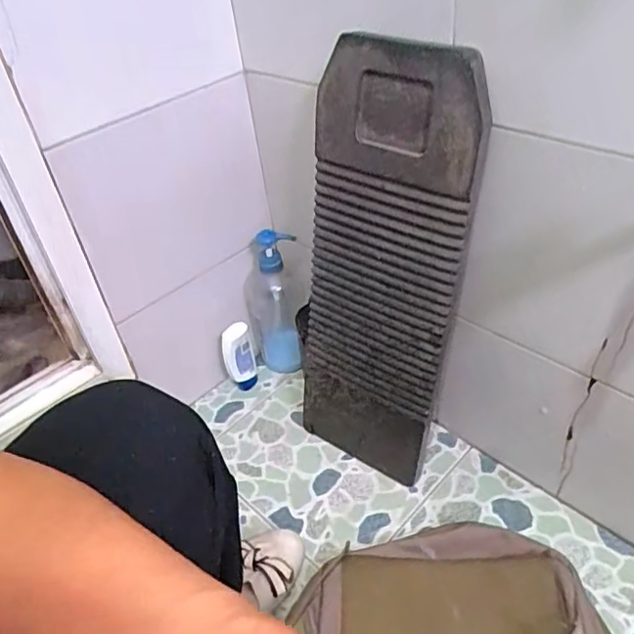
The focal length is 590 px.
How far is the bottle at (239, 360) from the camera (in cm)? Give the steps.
Edge pixels: (232, 324), (246, 390)
Actual size ≈ 10.8 cm
Size in the image = √((246 - 232)² + (390 - 324)²) = 67 px
Distance = focal length · actual size / size in the image = 590 · 10.8 / 67 = 95.1 cm
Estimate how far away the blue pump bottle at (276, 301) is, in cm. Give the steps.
Edge pixels: (269, 228), (275, 372)
Actual size ≈ 23.0 cm
Size in the image = √((275 - 269)² + (372 - 228)²) = 144 px
Distance = focal length · actual size / size in the image = 590 · 23.0 / 144 = 94.2 cm
